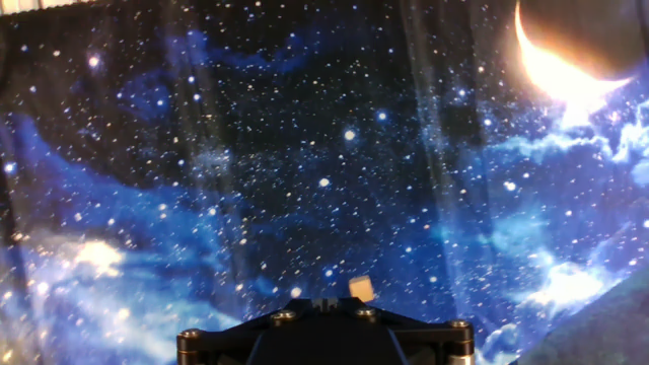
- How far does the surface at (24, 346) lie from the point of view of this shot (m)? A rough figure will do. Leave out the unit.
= 0.45
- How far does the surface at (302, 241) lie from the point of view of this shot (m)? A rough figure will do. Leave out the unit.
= 0.45
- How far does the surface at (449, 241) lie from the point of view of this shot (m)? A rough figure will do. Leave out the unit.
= 0.45
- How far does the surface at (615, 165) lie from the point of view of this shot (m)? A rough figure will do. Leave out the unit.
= 0.45
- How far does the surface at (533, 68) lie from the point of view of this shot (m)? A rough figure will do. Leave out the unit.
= 0.45
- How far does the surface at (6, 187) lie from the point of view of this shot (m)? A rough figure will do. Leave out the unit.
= 0.45
